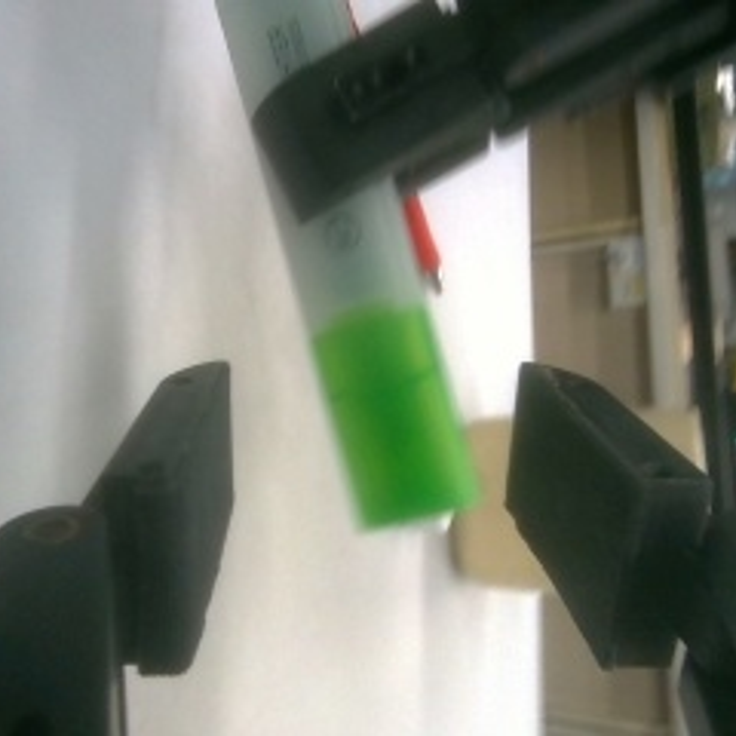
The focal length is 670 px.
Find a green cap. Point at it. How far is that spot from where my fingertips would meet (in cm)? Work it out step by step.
Where the fingertips would meet: pixel (364, 407), depth ≈ 11.2 cm
Green cap: pixel (391, 415), depth ≈ 12.1 cm
Ahead = object depth − fingertip depth = 12.1 − 11.2 = 0.9 cm
Right of the fingertips ≈ 0.6 cm
Down from the fingertips ≈ 0.2 cm
Distance = √(ahead² + right² + down²) = √(0.9² + 0.6² + 0.2²) = 1.1 cm
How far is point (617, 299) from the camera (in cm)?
160.2
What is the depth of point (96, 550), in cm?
6.1
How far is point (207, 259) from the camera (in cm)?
18.0
